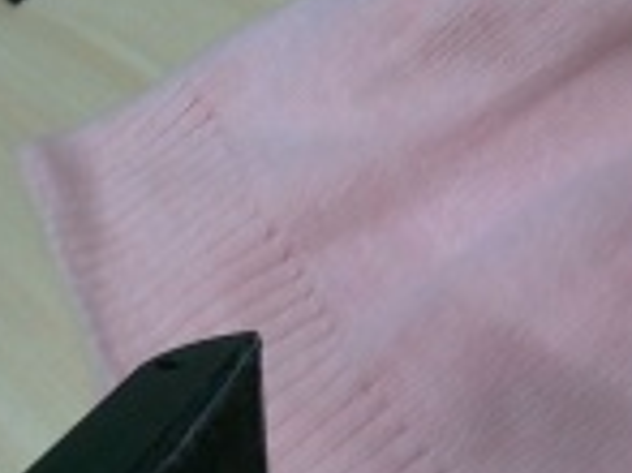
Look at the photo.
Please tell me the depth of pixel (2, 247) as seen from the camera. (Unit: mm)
Depth: 259mm.
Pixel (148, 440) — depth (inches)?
Roughly 3.1in from the viewpoint.
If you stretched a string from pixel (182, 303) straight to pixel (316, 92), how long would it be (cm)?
Roughly 5.3cm.
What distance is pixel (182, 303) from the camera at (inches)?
Roughly 8.1in from the viewpoint.
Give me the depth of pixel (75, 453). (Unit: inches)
Roughly 3.0in.
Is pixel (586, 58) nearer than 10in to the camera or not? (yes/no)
yes
